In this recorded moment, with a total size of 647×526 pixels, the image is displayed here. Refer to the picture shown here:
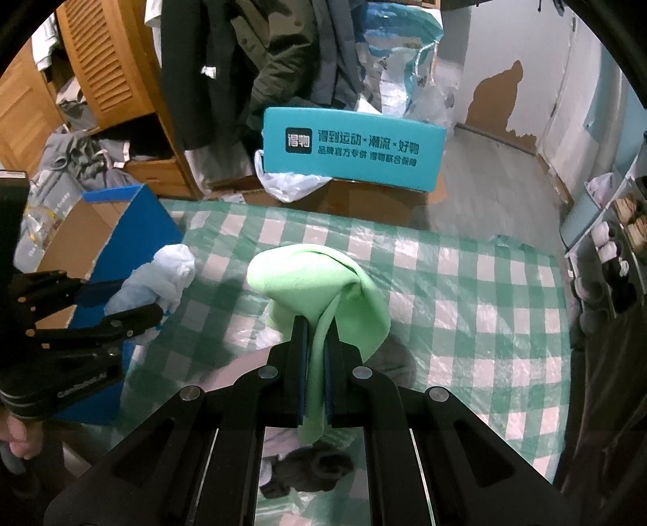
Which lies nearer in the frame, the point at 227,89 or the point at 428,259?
the point at 428,259

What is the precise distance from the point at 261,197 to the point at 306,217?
407mm

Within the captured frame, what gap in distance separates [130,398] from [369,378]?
314 millimetres

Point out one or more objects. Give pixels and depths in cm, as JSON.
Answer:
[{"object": "green cloth", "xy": [320, 283], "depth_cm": 12.7}]

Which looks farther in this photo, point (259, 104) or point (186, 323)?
point (259, 104)

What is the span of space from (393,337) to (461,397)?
0.376 feet

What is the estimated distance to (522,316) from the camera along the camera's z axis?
9.51 inches

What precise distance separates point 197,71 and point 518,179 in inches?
57.14

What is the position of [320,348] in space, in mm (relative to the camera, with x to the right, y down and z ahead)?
(3, 38, 103)

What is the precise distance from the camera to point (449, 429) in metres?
0.05

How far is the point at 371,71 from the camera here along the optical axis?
1.173 ft

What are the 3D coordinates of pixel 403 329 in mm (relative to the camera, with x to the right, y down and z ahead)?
(104, 78, 269)

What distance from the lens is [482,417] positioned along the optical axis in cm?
19.7

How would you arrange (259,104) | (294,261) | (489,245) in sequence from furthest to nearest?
1. (259,104)
2. (489,245)
3. (294,261)

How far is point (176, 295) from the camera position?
17.5 centimetres

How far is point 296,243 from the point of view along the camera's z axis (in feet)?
1.07

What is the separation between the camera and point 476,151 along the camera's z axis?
104.9 cm

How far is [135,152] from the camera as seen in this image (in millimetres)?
819
